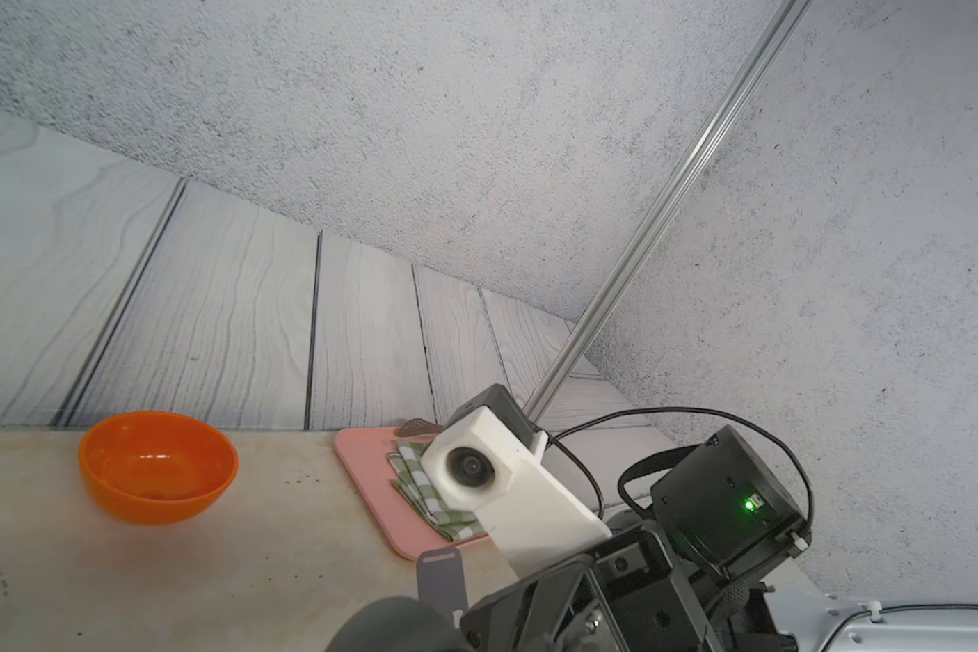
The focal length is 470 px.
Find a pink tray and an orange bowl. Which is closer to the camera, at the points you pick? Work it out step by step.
Pink tray: pixel (362, 447), depth ≈ 63.2 cm
Orange bowl: pixel (158, 462), depth ≈ 43.7 cm
Compare the depths: 43.7 < 63.2
Closer: orange bowl
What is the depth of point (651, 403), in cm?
84.3
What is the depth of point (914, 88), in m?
0.638
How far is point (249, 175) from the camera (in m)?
0.564
